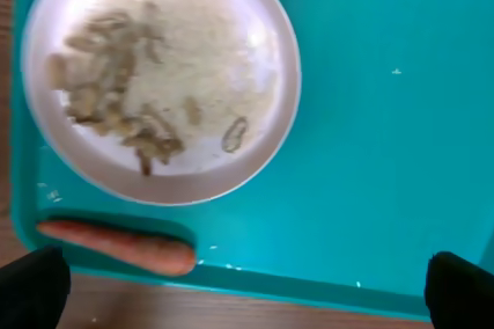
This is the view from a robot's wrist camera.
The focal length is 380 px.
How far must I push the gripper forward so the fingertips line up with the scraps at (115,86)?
7.1 inches

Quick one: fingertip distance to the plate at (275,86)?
7.6 inches

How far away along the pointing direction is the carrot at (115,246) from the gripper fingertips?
6.1 inches

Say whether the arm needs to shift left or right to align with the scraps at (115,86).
Left

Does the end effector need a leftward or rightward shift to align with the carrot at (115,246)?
Left

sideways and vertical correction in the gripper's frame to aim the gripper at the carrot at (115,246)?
4.1 inches left, 5.4 inches down

